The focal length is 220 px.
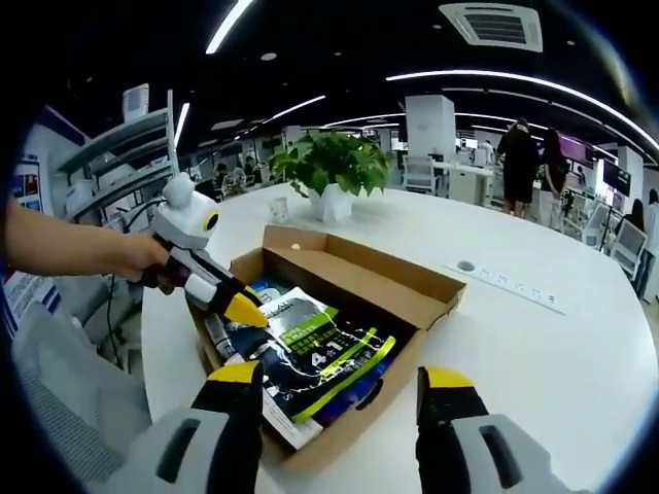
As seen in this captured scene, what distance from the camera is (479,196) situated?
2556 mm

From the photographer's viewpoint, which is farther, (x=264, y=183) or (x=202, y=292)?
(x=264, y=183)

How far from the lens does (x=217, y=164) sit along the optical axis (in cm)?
521.9

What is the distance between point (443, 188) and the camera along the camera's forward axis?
2.972 meters

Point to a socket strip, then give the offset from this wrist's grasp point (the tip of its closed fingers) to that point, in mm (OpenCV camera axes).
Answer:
[515, 284], offset (347, -14, 206)

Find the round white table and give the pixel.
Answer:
[535,350]

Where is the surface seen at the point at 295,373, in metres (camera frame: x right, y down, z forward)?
(-0.038, 0.096, 0.172)

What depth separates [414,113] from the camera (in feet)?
13.966

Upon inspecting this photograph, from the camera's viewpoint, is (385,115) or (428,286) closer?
(428,286)

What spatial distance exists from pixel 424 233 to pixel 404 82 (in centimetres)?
513.2

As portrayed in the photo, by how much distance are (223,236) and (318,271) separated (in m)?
0.588

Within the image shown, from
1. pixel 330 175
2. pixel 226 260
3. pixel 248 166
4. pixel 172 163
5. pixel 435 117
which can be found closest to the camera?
pixel 226 260

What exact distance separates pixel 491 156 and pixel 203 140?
779.7cm

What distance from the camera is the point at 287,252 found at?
35.6 centimetres

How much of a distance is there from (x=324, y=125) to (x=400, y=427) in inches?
272.00

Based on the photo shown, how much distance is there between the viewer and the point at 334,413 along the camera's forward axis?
13.8cm

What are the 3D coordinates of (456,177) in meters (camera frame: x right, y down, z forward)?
(1.637, -1.206, 2.532)

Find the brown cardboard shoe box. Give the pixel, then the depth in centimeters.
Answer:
(412,270), 33.9 centimeters

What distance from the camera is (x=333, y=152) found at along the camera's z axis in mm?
560

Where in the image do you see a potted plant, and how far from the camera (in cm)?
(335, 165), 57.8 cm

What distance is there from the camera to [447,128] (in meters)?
4.144
